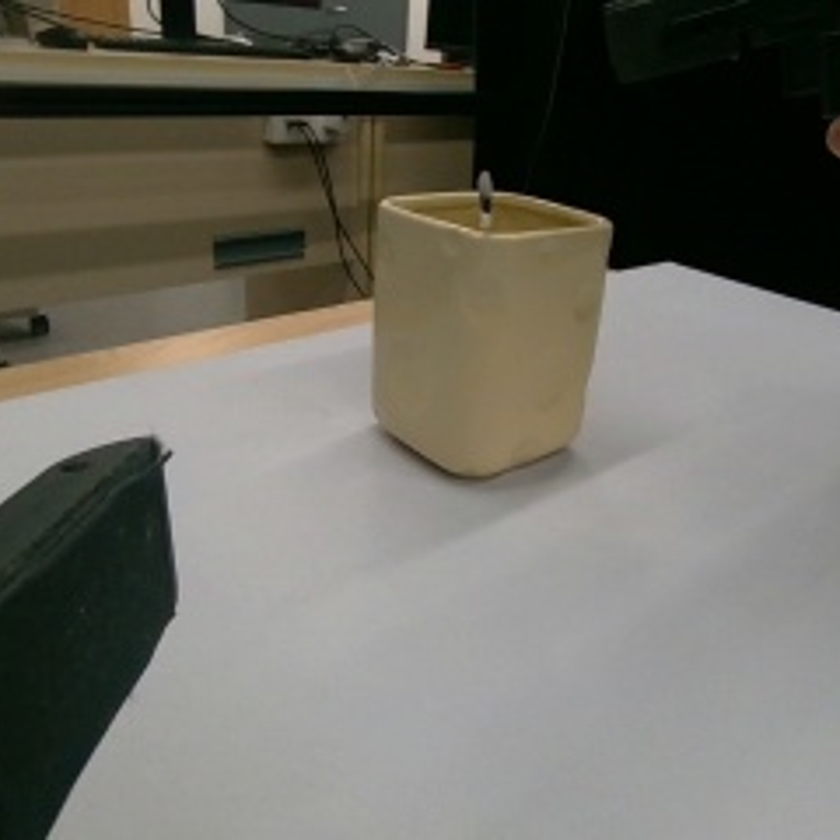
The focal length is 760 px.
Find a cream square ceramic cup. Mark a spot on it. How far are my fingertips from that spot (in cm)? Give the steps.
Where the fingertips would meet: at (506, 471), depth ≈ 11.4 cm
Cream square ceramic cup: at (488, 292), depth ≈ 28.8 cm
Forward = object depth - fingertip depth = 28.8 - 11.4 = 17.4 cm
Right of the fingertips ≈ 0.8 cm
Down from the fingertips ≈ -5.6 cm
Total distance = sqrt(forward^2 + right^2 + down^2) = sqrt(17.4^2 + 0.8^2 + (-5.6)^2) = 18.3 cm
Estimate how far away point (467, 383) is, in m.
0.307
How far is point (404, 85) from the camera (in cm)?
143.8
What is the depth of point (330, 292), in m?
1.727
